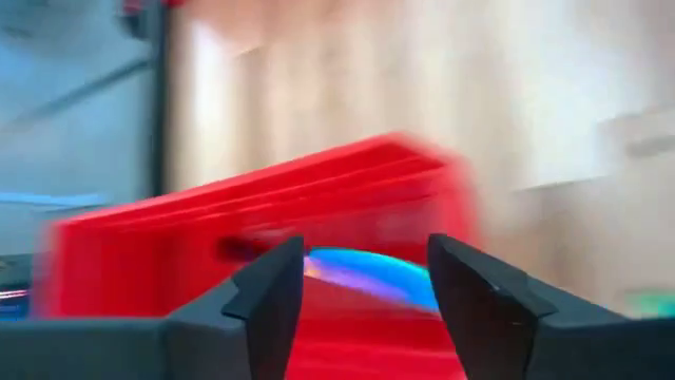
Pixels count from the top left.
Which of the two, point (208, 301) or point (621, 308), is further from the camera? Point (621, 308)
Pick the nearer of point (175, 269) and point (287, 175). Point (287, 175)
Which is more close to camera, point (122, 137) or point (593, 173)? Point (593, 173)
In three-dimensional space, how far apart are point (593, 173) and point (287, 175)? Around 6.7 in
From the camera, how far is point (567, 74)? Around 7.8 in
